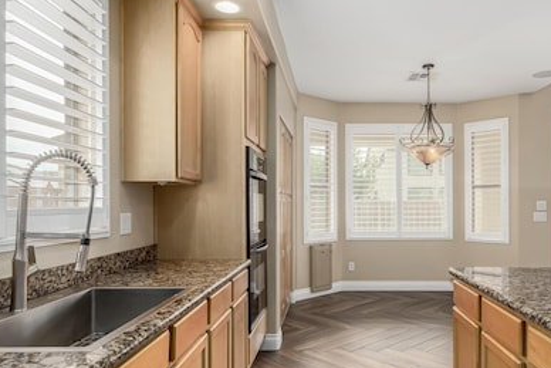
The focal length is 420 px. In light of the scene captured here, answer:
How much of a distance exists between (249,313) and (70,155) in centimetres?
165

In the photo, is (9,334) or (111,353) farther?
(9,334)

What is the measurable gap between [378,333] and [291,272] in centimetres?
136

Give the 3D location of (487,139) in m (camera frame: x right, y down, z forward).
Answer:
(2.77, -0.57, 5.12)

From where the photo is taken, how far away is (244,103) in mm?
2750

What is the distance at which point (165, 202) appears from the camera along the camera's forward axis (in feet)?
9.14

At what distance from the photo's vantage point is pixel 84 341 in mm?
1770

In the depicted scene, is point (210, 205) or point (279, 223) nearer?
point (210, 205)

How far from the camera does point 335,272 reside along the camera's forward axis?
5.54m

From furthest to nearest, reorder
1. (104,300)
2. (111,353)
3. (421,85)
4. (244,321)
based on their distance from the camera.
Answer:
(421,85), (244,321), (104,300), (111,353)

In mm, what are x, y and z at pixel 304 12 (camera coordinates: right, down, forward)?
(227, -1238, 3062)

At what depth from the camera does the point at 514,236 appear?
15.5 ft

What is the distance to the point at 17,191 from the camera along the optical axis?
5.54ft

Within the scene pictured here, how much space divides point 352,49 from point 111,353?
3.30m

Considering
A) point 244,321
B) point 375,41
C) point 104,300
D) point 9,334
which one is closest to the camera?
point 9,334

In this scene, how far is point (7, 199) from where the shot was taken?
1.62 meters

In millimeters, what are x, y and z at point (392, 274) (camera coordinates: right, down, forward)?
(1622, 1254, 5509)

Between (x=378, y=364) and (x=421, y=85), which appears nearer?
(x=378, y=364)

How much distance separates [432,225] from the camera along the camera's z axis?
5.45 meters

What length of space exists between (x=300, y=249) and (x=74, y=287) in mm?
3383

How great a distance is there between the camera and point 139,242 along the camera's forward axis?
2582mm

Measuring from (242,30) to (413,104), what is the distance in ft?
11.3

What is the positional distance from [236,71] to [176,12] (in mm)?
503
